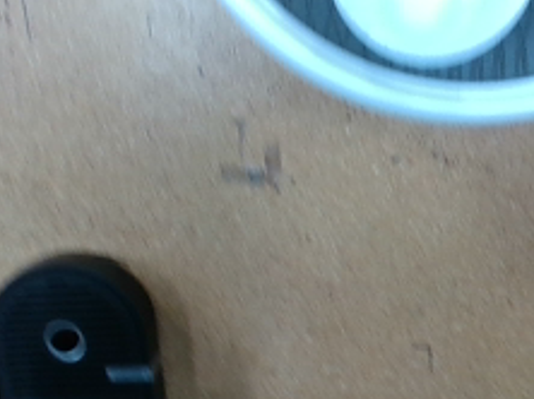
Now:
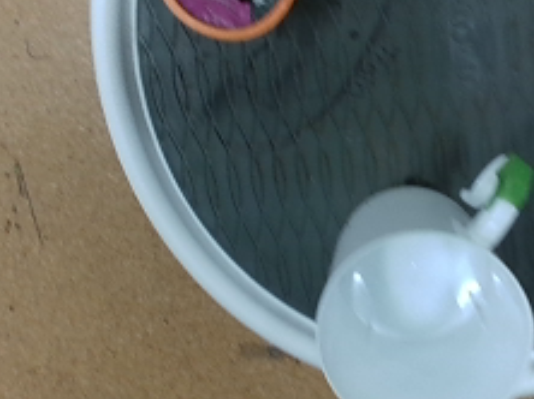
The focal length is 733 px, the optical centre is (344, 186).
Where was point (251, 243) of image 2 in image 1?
out of view
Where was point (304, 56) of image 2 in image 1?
out of view
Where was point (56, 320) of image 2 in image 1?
[36, 124]
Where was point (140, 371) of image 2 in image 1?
[117, 186]
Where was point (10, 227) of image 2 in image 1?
[0, 19]
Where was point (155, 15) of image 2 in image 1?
out of view
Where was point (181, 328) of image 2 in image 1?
[163, 143]
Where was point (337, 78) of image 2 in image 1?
out of view
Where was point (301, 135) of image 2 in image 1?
out of view
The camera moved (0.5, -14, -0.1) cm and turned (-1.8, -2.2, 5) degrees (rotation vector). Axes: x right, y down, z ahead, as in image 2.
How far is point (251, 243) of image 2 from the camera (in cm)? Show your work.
Match in image 1: out of view, so can't triangulate
Depth ≈ 32.7 cm
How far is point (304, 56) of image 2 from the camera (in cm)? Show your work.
Match in image 1: out of view, so can't triangulate
Depth ≈ 30.7 cm
